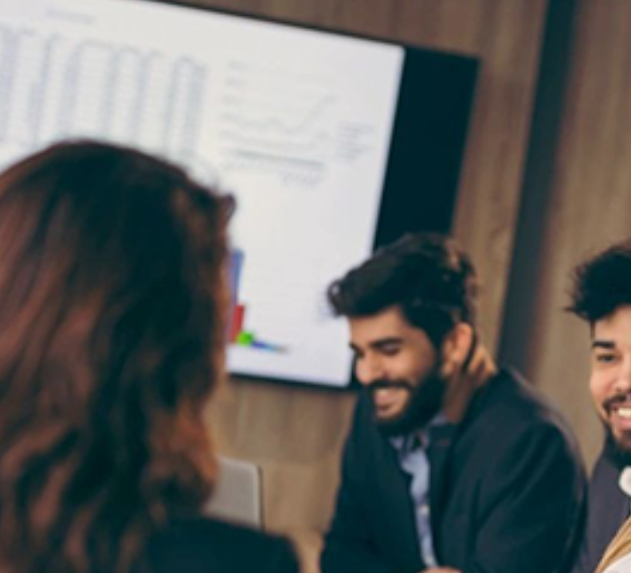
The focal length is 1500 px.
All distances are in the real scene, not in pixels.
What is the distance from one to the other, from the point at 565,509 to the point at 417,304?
14.0 inches

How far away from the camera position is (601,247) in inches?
84.0

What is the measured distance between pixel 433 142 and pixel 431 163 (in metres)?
0.04

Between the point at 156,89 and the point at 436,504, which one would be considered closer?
the point at 156,89

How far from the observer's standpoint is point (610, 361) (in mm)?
2015

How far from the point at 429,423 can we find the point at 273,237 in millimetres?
474

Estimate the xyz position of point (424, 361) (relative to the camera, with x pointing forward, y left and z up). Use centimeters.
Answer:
(222, -16, -11)

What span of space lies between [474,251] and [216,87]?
519mm

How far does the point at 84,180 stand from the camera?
4.03 feet

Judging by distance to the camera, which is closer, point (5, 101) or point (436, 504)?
point (5, 101)

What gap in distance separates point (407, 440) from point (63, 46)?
76 cm

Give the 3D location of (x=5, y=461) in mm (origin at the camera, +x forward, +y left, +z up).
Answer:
(1196, 244, -139)

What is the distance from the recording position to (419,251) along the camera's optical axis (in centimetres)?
210

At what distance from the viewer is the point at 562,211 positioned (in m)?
2.22

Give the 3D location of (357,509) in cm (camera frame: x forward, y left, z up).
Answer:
(196, -5, -29)

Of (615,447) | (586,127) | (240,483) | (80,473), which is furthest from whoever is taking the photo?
(586,127)

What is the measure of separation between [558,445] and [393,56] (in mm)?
594

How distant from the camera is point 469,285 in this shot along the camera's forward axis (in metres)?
2.21

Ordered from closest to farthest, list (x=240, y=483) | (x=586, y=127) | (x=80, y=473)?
(x=80, y=473) → (x=240, y=483) → (x=586, y=127)

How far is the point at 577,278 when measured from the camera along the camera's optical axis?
2.12 m

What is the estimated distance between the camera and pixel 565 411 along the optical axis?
2.13 metres

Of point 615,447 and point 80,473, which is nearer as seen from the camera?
point 80,473

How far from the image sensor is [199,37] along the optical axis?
1.92 m
